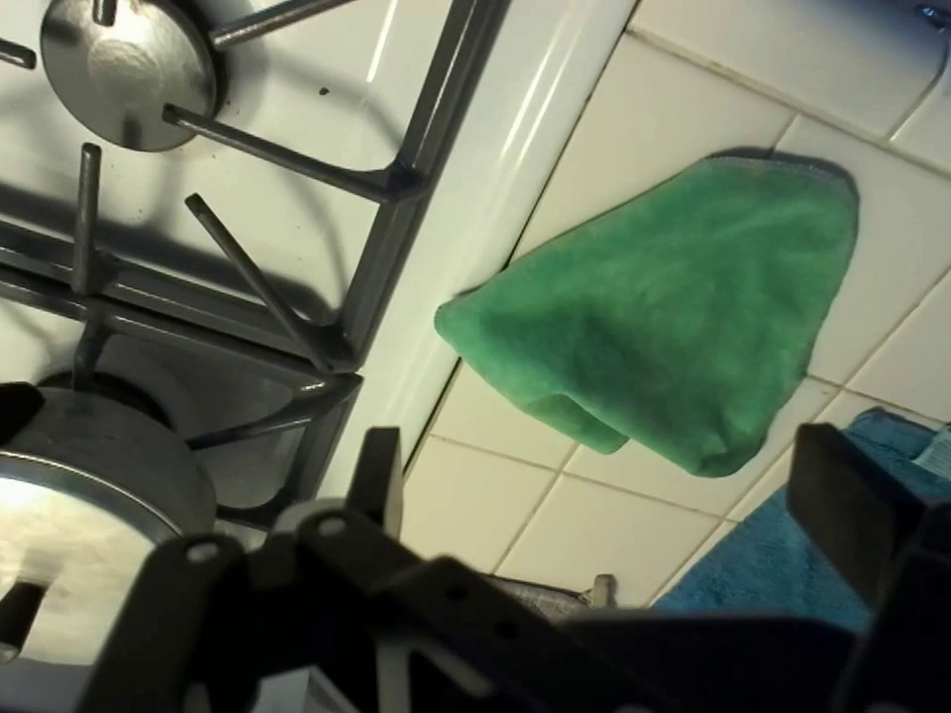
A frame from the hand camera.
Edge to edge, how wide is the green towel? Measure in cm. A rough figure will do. 17 cm
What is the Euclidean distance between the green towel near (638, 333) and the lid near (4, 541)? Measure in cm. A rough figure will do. 30 cm
